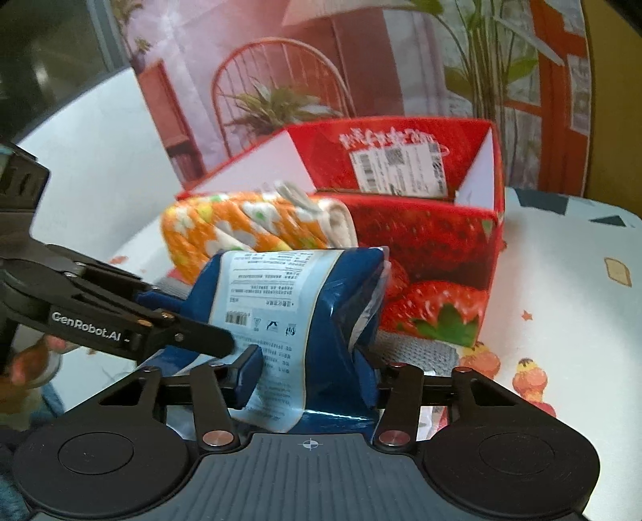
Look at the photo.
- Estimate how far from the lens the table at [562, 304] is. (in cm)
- 21.1 centimeters
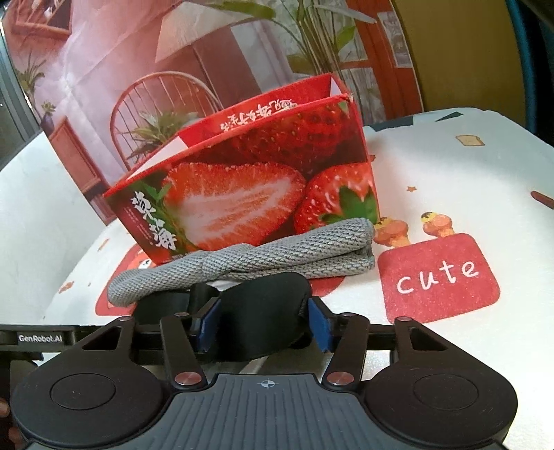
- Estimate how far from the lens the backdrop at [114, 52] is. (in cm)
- 49.9 centimeters
